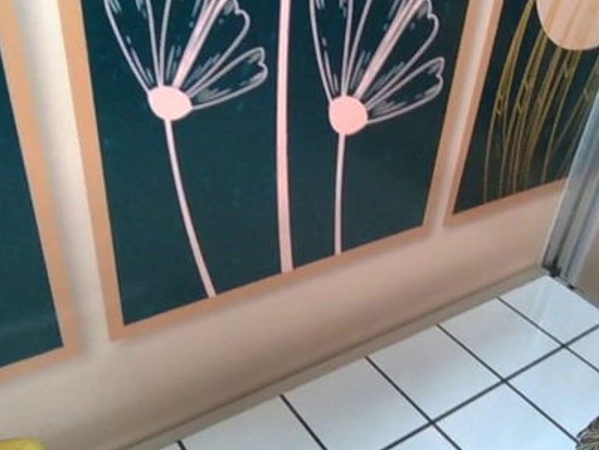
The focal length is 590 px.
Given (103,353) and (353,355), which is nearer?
(103,353)

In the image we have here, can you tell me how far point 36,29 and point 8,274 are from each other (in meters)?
0.149

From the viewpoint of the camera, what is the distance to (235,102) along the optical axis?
0.408 metres

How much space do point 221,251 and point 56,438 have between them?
18.9 cm

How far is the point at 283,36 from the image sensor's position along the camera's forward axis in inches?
15.95

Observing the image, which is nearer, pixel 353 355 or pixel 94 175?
pixel 94 175

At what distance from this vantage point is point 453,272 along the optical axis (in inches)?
26.53

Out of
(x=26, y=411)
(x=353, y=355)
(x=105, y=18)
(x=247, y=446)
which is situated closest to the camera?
(x=105, y=18)

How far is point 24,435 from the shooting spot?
0.433 meters

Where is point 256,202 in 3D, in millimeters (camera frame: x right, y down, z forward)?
(-33, -17, 459)

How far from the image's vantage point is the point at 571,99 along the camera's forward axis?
644mm

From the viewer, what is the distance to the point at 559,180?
28.21 inches

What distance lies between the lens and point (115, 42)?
1.137 ft

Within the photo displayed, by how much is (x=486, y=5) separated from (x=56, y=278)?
1.314 feet

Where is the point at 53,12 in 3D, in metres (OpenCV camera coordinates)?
(-0.128, -0.111, 0.322)

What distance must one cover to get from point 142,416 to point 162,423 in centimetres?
2.0

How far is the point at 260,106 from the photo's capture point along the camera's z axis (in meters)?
0.421

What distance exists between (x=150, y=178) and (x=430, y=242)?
0.328m

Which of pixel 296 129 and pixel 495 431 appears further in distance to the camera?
pixel 495 431

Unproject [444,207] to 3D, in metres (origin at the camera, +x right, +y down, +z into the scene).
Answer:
(0.149, -0.018, 0.603)

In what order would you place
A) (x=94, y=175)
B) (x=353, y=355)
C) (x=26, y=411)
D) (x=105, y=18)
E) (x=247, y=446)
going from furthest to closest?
(x=353, y=355)
(x=247, y=446)
(x=26, y=411)
(x=94, y=175)
(x=105, y=18)

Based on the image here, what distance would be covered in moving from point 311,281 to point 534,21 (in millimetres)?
317

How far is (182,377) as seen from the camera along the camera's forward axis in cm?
49.9
